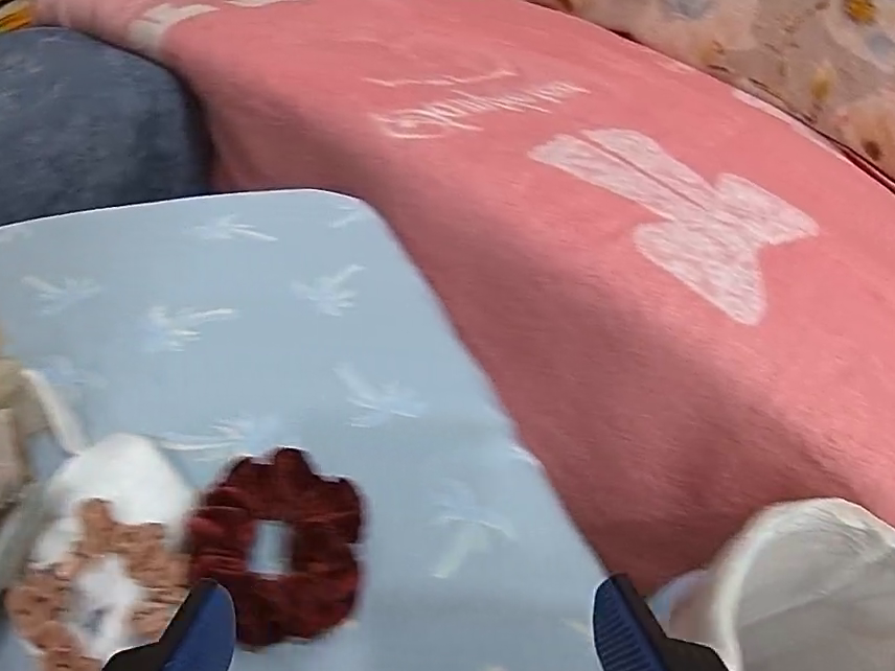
Judging from the image, how far is the dark red scrunchie near (299, 604) from the blue-grey cushion near (26, 123) (cm)? No need to be exact. Use a full sentence. The dark red scrunchie near (299, 604) and the blue-grey cushion near (26, 123) sit about 57 cm from each other.
Planning a pinch grasp on the dark red scrunchie near (299, 604): how wide is it (cm)? No need to be exact. Use a full sentence. The width of the dark red scrunchie near (299, 604) is 7 cm.
Which one is deeper in the image, the blue-grey cushion near (26, 123) or the dark red scrunchie near (299, 604)? Use a full sentence. Of the dark red scrunchie near (299, 604) and the blue-grey cushion near (26, 123), the more distant from the viewpoint is the blue-grey cushion.
